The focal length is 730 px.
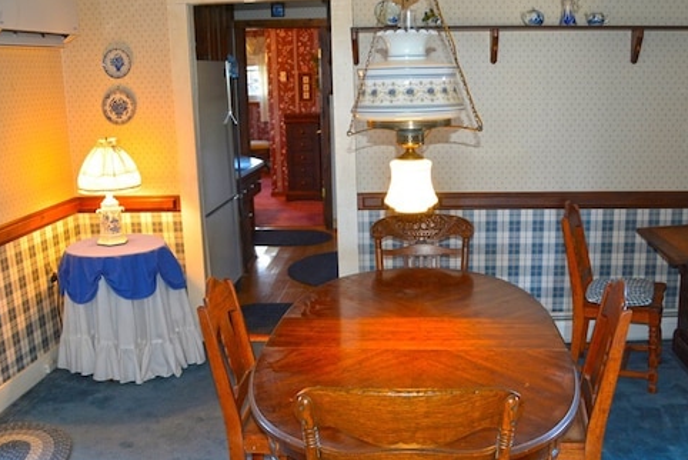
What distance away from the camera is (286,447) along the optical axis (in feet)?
6.30

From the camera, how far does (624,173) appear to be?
4.10 m

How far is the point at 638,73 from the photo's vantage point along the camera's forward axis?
3.98 meters

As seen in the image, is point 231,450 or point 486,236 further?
point 486,236

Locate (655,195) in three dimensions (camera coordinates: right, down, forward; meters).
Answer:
(1.76, -0.20, 4.10)

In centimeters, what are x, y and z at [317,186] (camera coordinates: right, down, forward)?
(-32, -53, 884)

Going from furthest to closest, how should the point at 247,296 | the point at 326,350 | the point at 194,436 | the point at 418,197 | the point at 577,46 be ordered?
the point at 247,296 > the point at 577,46 > the point at 194,436 > the point at 326,350 > the point at 418,197

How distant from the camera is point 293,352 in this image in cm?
241

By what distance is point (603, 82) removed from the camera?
399cm

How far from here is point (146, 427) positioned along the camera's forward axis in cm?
343

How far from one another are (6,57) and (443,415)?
10.2ft

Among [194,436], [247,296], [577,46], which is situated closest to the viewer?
[194,436]

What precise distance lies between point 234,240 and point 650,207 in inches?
114

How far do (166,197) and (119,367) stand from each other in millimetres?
1051

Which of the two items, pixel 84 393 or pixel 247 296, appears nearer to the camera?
pixel 84 393

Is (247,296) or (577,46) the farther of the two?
(247,296)

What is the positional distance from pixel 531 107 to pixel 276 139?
5.38 m

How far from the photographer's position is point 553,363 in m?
2.27

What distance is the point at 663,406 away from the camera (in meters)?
3.49

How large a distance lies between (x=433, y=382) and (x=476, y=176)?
2194mm

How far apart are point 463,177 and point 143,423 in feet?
7.06

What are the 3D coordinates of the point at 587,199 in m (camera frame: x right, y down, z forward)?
(1.38, -0.17, 4.12)

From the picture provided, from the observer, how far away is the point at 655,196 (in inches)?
162
